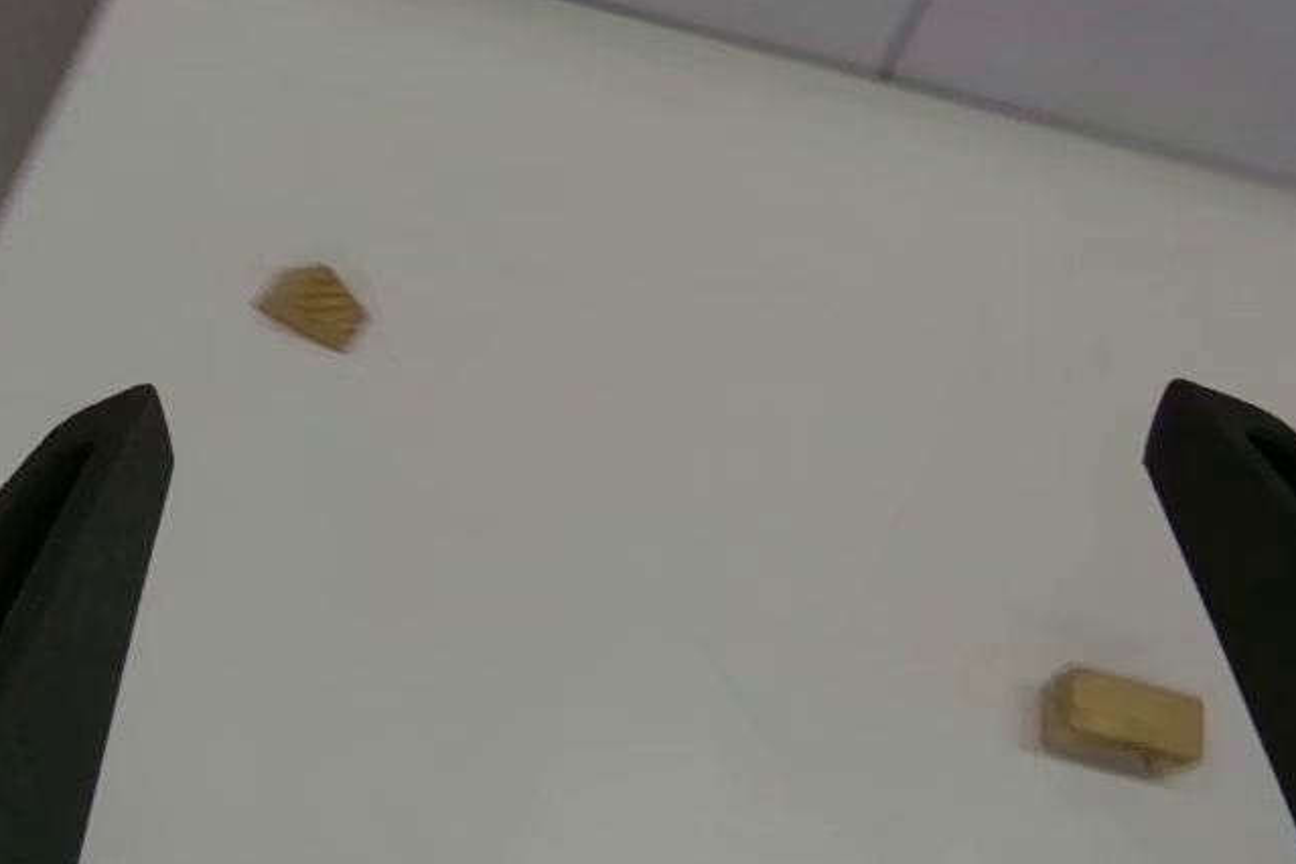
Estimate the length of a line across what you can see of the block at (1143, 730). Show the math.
True size ≈ 6.8 cm
Edge pixels: (1043, 704), (1201, 746)
Size in pixels = √((1201 − 1043)² + (746 − 704)²) = 163 px
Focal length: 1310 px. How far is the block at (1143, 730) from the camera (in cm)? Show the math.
Distance = focal length × true size ÷ size in pixels = 1310 × 6.8 ÷ 163 = 54.7 cm
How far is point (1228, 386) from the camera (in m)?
0.696
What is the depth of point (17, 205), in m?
0.622
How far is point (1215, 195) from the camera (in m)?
0.757
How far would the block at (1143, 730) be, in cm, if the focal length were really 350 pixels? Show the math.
Distance = focal length × true size ÷ size in pixels = 350 × 6.8 ÷ 163 = 14.6 cm
